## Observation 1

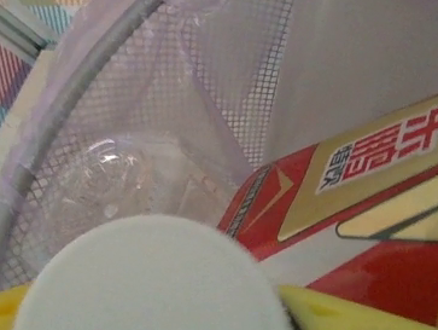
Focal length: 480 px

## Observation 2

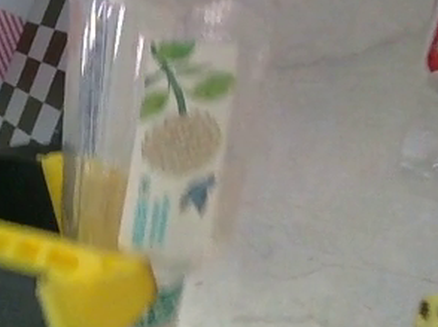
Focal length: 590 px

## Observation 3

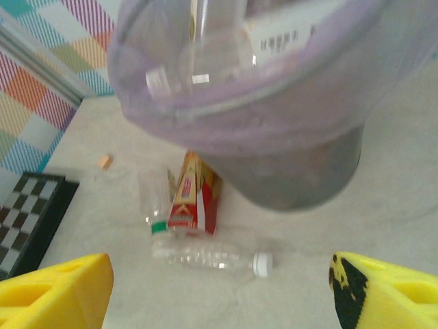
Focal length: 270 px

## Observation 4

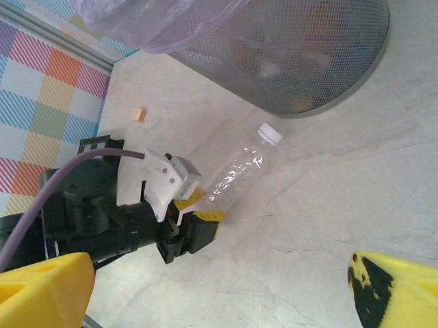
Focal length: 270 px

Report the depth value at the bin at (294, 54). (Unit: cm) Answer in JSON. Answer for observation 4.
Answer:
{"result_cm": 25.1}
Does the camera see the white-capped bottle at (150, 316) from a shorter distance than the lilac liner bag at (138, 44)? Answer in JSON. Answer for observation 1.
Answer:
{"result": true}
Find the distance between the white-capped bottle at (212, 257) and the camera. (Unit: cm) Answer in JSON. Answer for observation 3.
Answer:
{"result_cm": 40.7}
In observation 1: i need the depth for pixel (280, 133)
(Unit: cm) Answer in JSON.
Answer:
{"result_cm": 20.5}
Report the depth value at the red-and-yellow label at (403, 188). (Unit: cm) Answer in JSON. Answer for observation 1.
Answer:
{"result_cm": 10.1}
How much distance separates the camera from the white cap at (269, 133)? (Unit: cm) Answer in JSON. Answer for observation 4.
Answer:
{"result_cm": 39.6}
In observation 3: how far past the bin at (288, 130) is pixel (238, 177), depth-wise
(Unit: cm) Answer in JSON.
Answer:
{"result_cm": 13.2}
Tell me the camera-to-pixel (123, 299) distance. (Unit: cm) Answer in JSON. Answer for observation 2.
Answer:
{"result_cm": 18.5}
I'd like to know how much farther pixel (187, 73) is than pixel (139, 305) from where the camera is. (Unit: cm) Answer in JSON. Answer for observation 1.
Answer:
{"result_cm": 10.4}
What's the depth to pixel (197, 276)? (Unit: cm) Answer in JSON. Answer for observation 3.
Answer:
{"result_cm": 41.8}
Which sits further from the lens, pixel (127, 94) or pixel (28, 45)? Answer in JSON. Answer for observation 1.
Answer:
{"result": "pixel (28, 45)"}
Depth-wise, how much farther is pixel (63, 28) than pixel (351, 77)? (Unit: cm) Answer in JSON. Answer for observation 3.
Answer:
{"result_cm": 45.1}
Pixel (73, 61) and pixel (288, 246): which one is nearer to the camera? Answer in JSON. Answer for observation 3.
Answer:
{"result": "pixel (288, 246)"}
